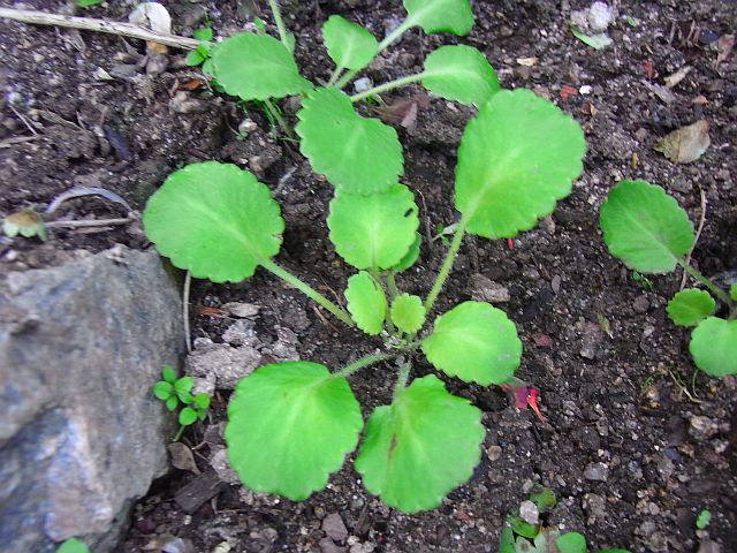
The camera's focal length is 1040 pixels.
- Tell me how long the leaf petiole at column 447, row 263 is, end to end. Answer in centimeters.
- 3.0 cm
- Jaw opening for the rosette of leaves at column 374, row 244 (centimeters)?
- 9.9 cm
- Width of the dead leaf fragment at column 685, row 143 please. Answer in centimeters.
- 1.1 cm
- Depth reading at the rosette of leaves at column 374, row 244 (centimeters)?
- 27.7 cm
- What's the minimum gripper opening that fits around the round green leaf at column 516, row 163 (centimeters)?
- 3.1 cm
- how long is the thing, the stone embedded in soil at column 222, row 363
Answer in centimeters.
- 2.0 cm
